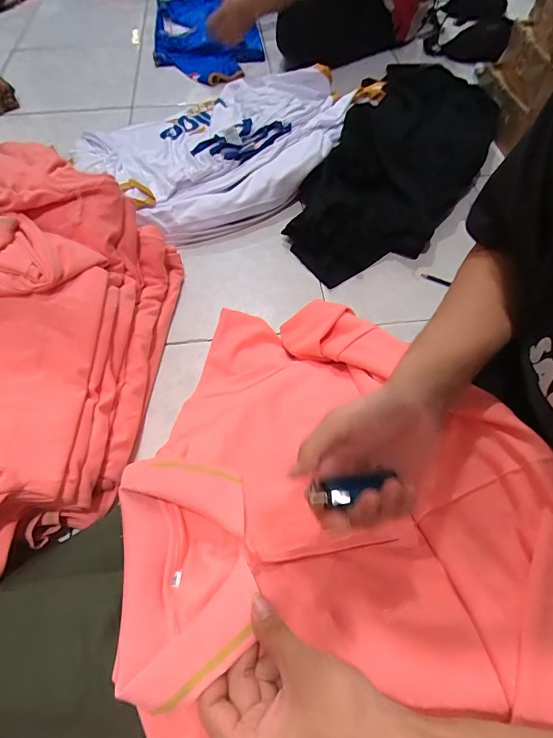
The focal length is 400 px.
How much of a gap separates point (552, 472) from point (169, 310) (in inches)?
23.05

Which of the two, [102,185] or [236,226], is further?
[236,226]

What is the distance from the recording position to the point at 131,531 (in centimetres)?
35.6

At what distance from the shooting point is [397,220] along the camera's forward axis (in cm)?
78.8

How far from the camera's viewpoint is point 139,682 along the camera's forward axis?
0.280 metres

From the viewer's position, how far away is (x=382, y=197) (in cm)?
77.3

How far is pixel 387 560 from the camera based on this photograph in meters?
0.356

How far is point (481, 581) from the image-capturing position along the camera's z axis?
0.334 metres

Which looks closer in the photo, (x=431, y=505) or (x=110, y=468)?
(x=431, y=505)

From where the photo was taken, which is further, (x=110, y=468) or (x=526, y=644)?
(x=110, y=468)

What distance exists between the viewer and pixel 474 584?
335 millimetres

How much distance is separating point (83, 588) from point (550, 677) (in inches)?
15.72

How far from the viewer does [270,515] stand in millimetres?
374

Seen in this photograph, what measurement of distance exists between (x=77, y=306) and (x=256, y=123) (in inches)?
26.50

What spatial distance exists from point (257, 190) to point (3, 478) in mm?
654

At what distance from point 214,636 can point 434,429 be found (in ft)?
0.752

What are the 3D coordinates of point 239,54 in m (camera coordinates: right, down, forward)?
(-0.116, -0.992, 1.253)

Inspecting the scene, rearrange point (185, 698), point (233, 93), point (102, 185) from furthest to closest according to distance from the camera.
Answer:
1. point (233, 93)
2. point (102, 185)
3. point (185, 698)

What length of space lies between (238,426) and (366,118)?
800 millimetres

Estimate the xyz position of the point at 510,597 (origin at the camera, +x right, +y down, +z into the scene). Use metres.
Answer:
(0.189, 0.185, 0.321)

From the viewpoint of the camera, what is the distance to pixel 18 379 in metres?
0.481

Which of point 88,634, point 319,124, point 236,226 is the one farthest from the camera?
point 319,124

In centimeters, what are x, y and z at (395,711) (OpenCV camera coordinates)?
(7.3, 21.0, 24.4)
